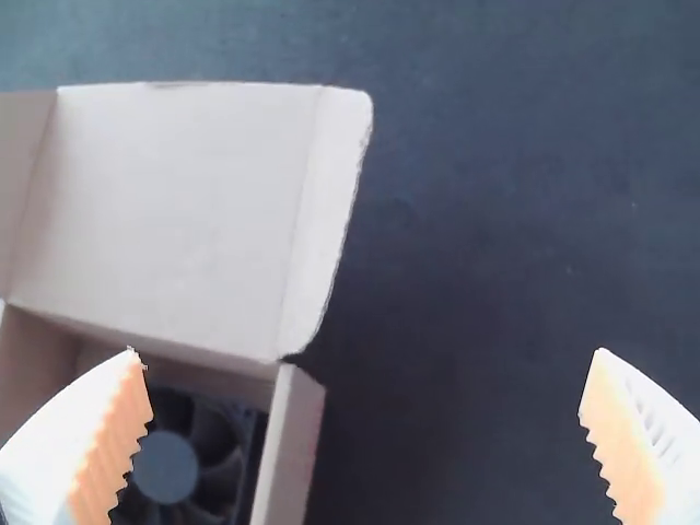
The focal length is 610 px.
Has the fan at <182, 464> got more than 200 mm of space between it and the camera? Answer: Yes.
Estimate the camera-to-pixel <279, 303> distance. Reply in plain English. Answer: Close to 251 mm.
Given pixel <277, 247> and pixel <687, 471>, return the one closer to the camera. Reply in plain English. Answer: Pixel <687, 471>, it seems.
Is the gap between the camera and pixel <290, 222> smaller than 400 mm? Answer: Yes.
